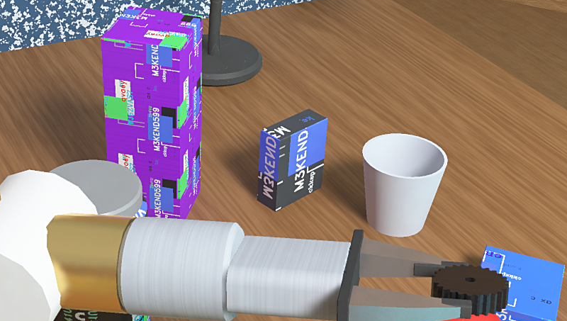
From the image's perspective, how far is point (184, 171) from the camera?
2.883 feet

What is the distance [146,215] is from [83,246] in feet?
0.59

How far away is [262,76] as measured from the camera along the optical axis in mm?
1187

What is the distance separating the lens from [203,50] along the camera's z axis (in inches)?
47.21

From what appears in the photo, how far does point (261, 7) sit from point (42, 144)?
474mm

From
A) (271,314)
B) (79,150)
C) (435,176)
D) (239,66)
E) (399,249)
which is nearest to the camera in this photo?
(271,314)

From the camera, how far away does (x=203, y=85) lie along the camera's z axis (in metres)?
1.15

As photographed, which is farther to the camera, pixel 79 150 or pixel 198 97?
pixel 79 150

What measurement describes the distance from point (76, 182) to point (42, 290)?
0.641 feet

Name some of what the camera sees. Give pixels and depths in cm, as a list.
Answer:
- box [291, 159]: 91.4 cm
- gear [472, 288]: 50.0 cm

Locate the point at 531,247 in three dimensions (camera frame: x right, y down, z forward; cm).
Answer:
(24.5, 8.6, 90.8)

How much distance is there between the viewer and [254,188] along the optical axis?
96.8cm

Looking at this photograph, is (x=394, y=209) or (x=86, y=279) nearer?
(x=86, y=279)

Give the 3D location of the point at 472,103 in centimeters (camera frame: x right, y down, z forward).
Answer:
(23.8, -7.2, 115.8)

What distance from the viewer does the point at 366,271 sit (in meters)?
0.54

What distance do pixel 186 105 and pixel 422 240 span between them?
0.878 feet

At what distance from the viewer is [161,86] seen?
0.82 metres

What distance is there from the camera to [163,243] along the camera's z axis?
20.27 inches
